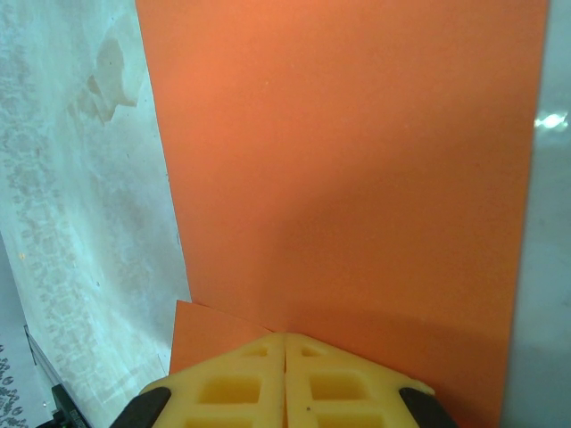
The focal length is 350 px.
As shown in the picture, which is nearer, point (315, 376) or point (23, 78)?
point (315, 376)

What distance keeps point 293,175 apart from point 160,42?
0.063 metres

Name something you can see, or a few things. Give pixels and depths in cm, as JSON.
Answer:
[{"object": "sheet", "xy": [357, 178], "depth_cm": 6.8}, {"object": "desk", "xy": [81, 178], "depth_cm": 18.7}]

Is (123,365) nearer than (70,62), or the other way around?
(70,62)

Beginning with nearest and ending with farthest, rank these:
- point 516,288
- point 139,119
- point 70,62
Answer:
point 516,288 → point 139,119 → point 70,62

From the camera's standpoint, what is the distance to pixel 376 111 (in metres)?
0.062

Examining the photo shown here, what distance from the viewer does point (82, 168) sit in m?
0.182

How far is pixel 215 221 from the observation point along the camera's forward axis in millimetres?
105

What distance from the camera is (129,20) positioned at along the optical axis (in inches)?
4.49

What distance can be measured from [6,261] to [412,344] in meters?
0.665

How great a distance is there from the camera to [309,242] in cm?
8.0

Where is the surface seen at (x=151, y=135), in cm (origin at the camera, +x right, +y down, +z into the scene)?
(-4.7, -2.9, 12.2)

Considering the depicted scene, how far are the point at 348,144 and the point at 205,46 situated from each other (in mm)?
50

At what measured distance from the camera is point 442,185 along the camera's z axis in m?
0.057

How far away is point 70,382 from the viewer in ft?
1.209

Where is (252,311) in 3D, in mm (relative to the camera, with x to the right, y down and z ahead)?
(-10, 27, 103)

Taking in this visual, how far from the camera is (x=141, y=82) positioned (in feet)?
0.388

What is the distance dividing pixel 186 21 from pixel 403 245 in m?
0.080
